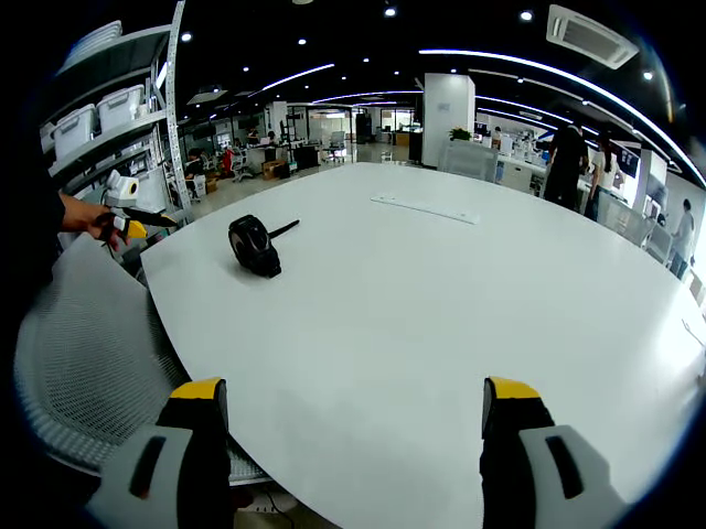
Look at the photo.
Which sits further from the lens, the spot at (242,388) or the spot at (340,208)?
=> The spot at (340,208)
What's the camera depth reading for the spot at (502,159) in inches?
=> 86.6 inches
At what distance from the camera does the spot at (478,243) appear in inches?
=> 16.4 inches
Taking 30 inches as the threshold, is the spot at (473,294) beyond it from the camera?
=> No
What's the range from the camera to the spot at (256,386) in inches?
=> 7.8 inches
